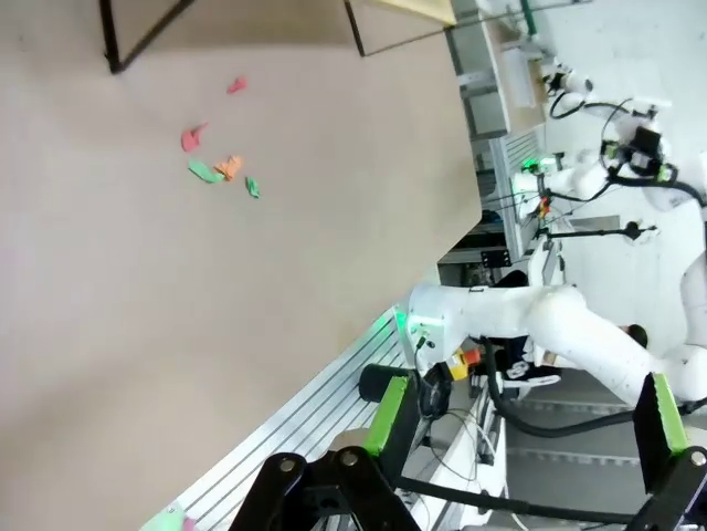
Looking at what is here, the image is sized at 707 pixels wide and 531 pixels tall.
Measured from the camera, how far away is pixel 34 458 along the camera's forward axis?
0.752 ft
